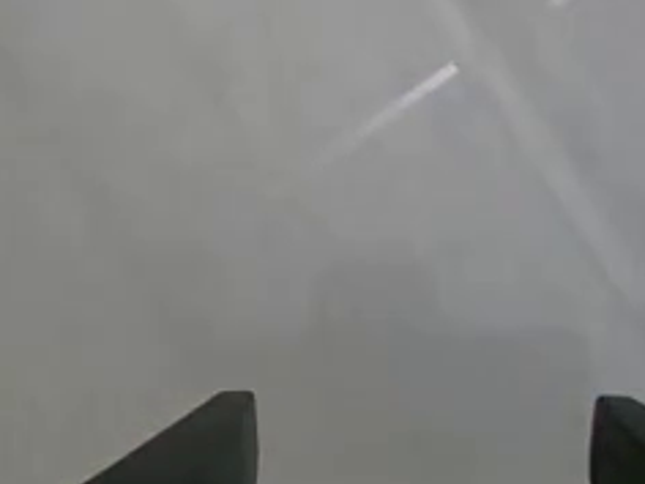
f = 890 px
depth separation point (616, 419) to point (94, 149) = 14 centimeters
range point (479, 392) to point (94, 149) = 12 centimeters
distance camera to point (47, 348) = 23 centimeters
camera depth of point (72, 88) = 24 centimeters
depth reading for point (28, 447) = 23 centimeters
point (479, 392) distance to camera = 23 centimeters
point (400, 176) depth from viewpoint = 23 centimeters
